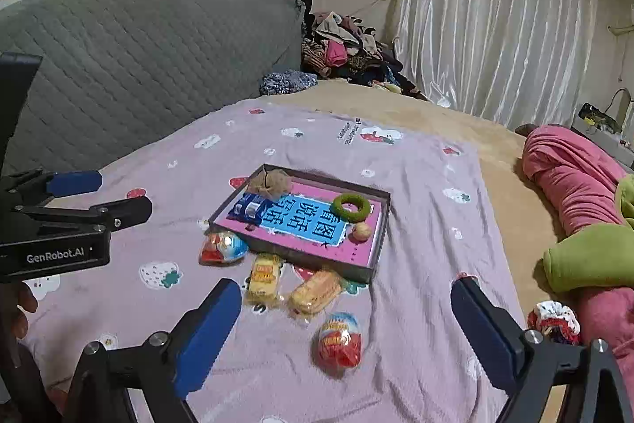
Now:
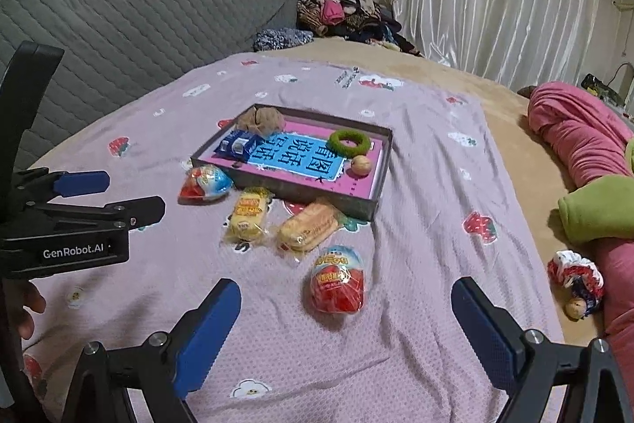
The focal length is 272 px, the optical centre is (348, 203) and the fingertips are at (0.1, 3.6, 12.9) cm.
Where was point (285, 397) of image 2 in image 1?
out of view
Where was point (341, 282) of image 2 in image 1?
[343, 345]
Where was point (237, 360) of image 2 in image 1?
[260, 402]
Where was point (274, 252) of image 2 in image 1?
[287, 314]
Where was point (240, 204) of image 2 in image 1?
[256, 271]
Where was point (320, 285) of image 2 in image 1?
[326, 346]
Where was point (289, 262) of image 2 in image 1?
[300, 323]
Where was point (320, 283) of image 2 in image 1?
[327, 345]
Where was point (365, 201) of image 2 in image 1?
[364, 269]
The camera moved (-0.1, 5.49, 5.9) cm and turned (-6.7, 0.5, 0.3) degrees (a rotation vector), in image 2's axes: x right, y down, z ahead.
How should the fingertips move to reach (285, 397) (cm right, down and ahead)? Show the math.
Same point in image 1: out of view, so can't triangulate
Depth by eye ≈ 18.4 cm
Right of the camera ≈ -5.3 cm
Down from the camera ≈ 16.4 cm
From the fingertips = (right, down, depth) − fingertips = (-5.3, 16.4, 18.4) − (0.1, 3.6, 12.9) = (-5.4, 12.8, 5.5) cm
Between the fingers? no
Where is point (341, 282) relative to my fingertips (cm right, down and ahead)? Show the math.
Same point in image 1: (343, 345)
Lens distortion: too large to triangulate
Depth by eye ≈ 23.2 cm
Right of the camera ≈ -0.5 cm
Down from the camera ≈ 6.9 cm
From the fingertips = (right, down, depth) − fingertips = (-0.5, 6.9, 23.2) − (0.1, 3.6, 12.9) = (-0.6, 3.3, 10.3) cm
Between the fingers? no
